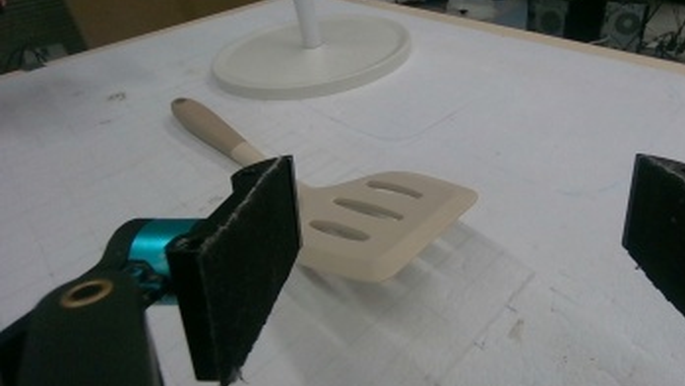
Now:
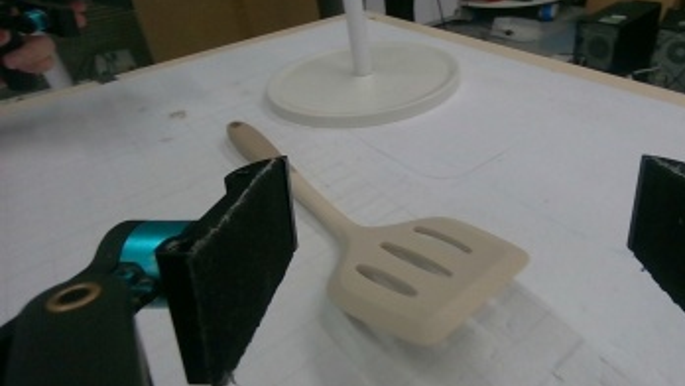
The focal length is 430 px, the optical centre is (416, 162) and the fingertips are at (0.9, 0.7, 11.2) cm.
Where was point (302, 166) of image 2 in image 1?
[253, 138]
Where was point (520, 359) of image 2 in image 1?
[476, 296]
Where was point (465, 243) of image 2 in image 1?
[415, 189]
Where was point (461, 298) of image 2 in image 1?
[411, 236]
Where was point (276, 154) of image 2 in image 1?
[225, 127]
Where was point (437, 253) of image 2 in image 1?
[389, 201]
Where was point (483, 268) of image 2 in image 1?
[432, 209]
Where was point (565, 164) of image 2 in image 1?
[516, 119]
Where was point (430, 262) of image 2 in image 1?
[381, 210]
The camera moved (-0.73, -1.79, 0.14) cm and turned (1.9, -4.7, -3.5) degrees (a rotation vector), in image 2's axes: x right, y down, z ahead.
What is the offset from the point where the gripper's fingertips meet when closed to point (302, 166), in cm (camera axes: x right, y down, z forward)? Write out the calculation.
In image 1: (253, 138)
Lens distortion: small
Without the rotation = (253, 138) rotated by (-1.9, 4.7, 3.5) degrees = (294, 144)
Shift in y = 144 - 166 = -22 px
Pixels from centre = 144 - 162 = -18 px
Depth = (focal length · move down - pixels from centre · move ahead) / shift = (430 · (-1.79) - (-18) · 0.14) / (-22) = (-769.7 - (-2.52)) / (-22) = -767.18 / (-22) = 34.9 cm
Right of the camera = (x - centre x) · depth / focal length = (302 - 416) · 34.9 / 430 = -9.3 cm
Down from the camera = (y - centre y) · depth / focal length = (166 - 162) · 34.9 / 430 = 0.3 cm
Offset = (right, down, depth) - fingertips = (-9.3, 0.3, 34.9) - (0.9, 0.7, 11.2) = (-10.2, -0.4, 23.7) cm
Between the fingers? no
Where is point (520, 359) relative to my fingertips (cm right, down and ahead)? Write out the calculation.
In image 1: (476, 296)
Lens distortion: small
Without the rotation = (476, 296) rotated by (-1.9, 4.7, 3.5) degrees = (504, 318)
Shift in y = 318 - 359 = -41 px
Pixels from centre = 318 - 162 = 156 px
Depth = (focal length · move down - pixels from centre · move ahead) / shift = (430 · (-1.79) - 156 · 0.14) / (-41) = (-769.7 - 21.84) / (-41) = -791.54 / (-41) = 19.3 cm
Right of the camera = (x - centre x) · depth / focal length = (520 - 416) · 19.3 / 430 = 4.7 cm
Down from the camera = (y - centre y) · depth / focal length = (359 - 162) · 19.3 / 430 = 8.8 cm
Offset = (right, down, depth) - fingertips = (4.7, 8.8, 19.3) - (0.9, 0.7, 11.2) = (3.8, 8.1, 8.1) cm
Between the fingers? no
